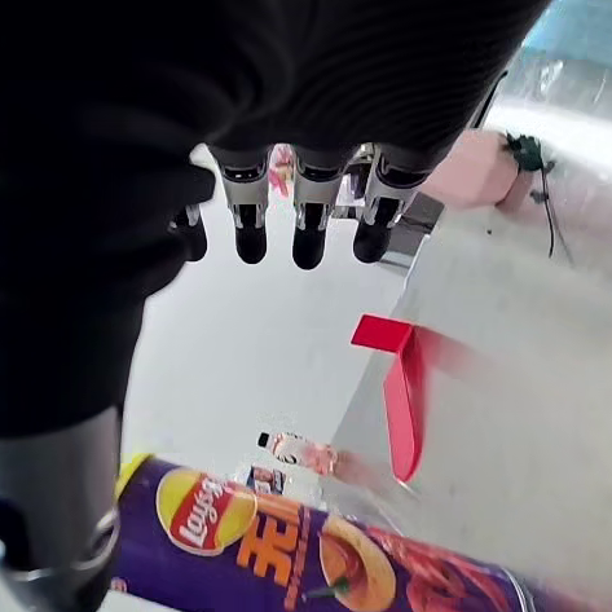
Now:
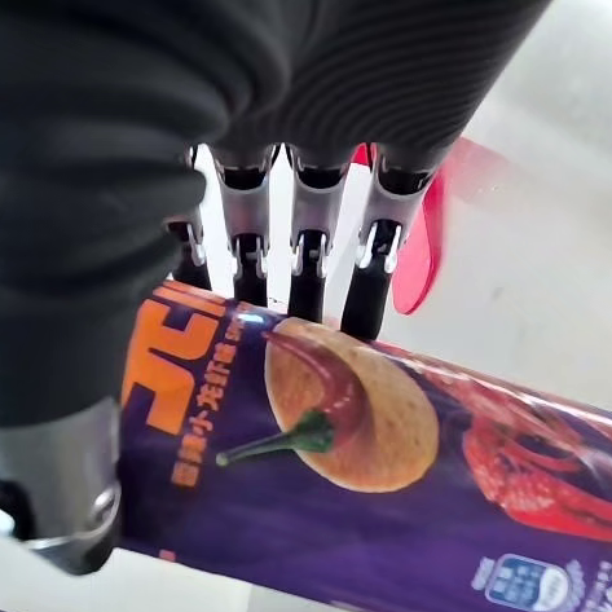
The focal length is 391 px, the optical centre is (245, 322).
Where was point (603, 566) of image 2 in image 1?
out of view
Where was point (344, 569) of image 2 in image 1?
out of view
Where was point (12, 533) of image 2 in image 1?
on the gripper
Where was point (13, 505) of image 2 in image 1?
on the gripper
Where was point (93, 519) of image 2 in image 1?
on the gripper
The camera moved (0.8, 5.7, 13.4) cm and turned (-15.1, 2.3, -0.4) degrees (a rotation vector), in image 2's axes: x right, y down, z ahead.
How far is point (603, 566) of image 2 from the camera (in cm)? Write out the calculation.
Same point in image 1: out of view, so can't triangulate
Estimated depth ≈ 8.2 cm
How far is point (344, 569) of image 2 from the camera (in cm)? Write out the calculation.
Same point in image 1: out of view, so can't triangulate
Estimated depth ≈ 8.2 cm
